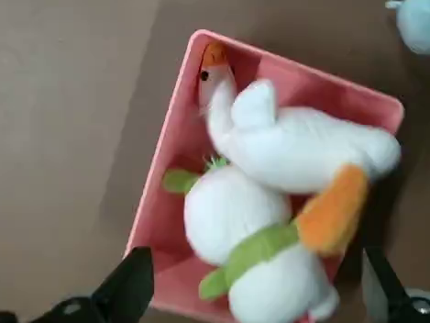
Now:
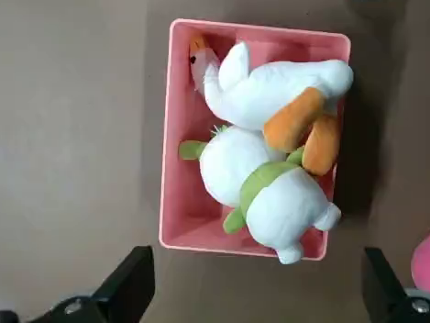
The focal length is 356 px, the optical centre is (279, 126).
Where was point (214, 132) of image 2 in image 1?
[208, 164]
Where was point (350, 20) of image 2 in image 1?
[400, 75]
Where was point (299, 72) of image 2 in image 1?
[339, 134]
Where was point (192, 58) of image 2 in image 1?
[204, 73]
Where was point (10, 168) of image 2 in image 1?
out of view
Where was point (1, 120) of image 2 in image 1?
out of view
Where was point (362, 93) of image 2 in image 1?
hidden
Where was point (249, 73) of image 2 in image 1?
[276, 122]
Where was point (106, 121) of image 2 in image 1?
[79, 118]
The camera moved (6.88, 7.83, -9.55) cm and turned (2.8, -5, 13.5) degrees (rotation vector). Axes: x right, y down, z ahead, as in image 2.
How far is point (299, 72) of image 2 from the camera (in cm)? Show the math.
Same point in image 1: (339, 134)
Lens distortion: small
Without the rotation = (339, 134) rotated by (-2.8, 5, -13.5) degrees = (374, 133)
Parallax in x = 374 - 299 = 75 px
Pixels from centre = 374 - 279 = 95 px
Depth = (focal length * move right - pixels from centre * move ahead) / parallax = (356 * 6.88 - 95 * (-9.55)) / 75 = (2449.28 - (-907.25)) / 75 = 3356.53 / 75 = 44.8 cm
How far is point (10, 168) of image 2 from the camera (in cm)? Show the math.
Same point in image 1: out of view, so can't triangulate
Depth by eye: about 59.2 cm
